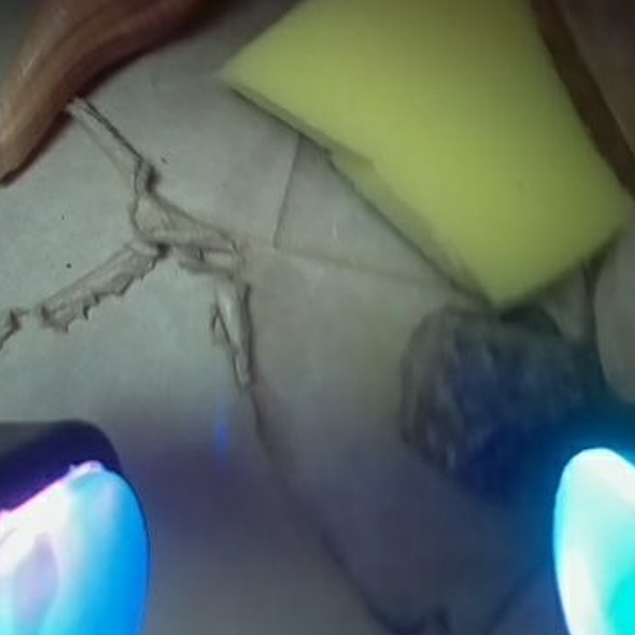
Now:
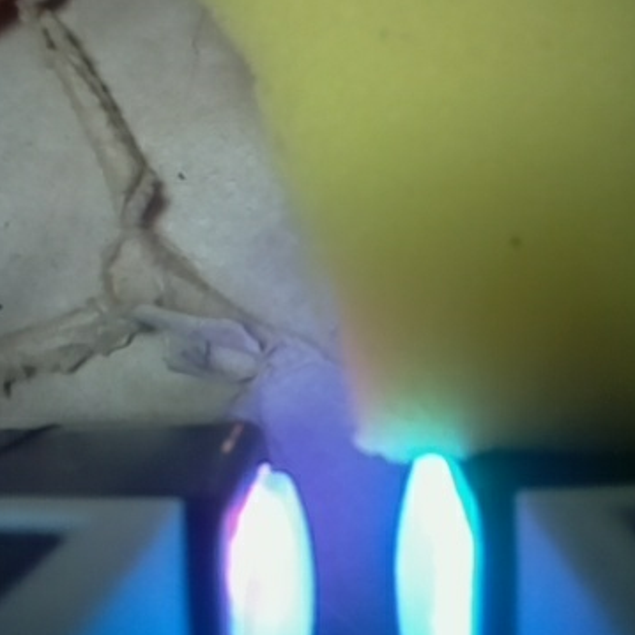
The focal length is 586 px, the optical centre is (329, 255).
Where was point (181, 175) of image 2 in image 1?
[163, 160]
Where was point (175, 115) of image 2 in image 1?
[150, 126]
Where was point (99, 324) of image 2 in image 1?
[133, 257]
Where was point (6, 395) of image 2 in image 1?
[85, 317]
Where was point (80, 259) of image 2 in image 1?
[113, 224]
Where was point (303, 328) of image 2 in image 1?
[258, 233]
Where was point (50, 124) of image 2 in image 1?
[76, 150]
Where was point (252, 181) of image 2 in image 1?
[206, 154]
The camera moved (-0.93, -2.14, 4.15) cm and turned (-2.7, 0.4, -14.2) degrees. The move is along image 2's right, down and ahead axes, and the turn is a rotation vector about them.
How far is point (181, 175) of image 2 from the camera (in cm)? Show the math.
In image 1: (163, 160)
Lens distortion: small
With the camera's turn undone = (163, 160) rotated by (2.7, -0.4, 14.2) degrees = (189, 93)
Parallax in y = 93 - 175 = -82 px
Pixels from centre = 93 - 255 = -162 px
Depth = (focal length * move down - pixels from centre * move ahead) / parallax = (586 * (-2.14) - (-162) * 4.15) / (-82) = (-1254.04 - (-672.3)) / (-82) = -581.74 / (-82) = 7.1 cm
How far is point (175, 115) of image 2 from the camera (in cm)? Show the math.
In image 1: (150, 126)
Lens distortion: small
With the camera's turn undone = (150, 126) rotated by (2.7, -0.4, 14.2) degrees = (184, 55)
Parallax in y = 55 - 115 = -60 px
Pixels from centre = 55 - 255 = -200 px
Depth = (focal length * move down - pixels from centre * move ahead) / parallax = (586 * (-2.14) - (-200) * 4.15) / (-60) = (-1254.04 - (-830)) / (-60) = -424.04 / (-60) = 7.1 cm
